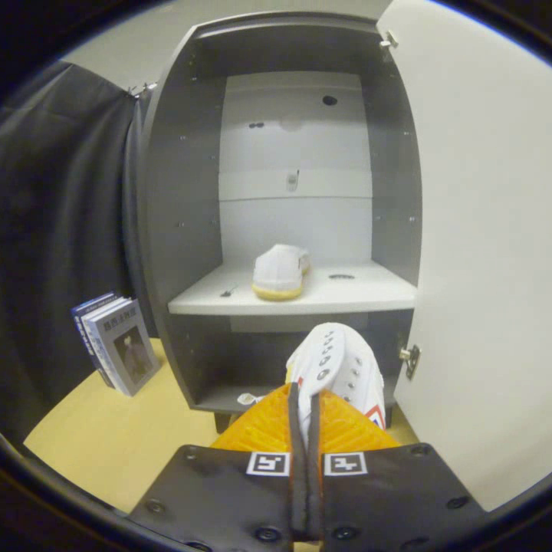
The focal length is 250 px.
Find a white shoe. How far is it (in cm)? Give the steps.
Pixel: (281, 267)
Endpoints: (254, 269), (303, 275)
Size in the image = sqrt((303 - 254)**2 + (275 - 269)**2) = 49 px
Physical size ~ 5.9 cm
Depth = focal length * physical size / size in the image = 250 * 5.9 / 49 = 30.1 cm
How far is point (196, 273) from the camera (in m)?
0.394
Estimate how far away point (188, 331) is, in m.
0.342
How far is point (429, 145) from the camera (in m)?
0.229
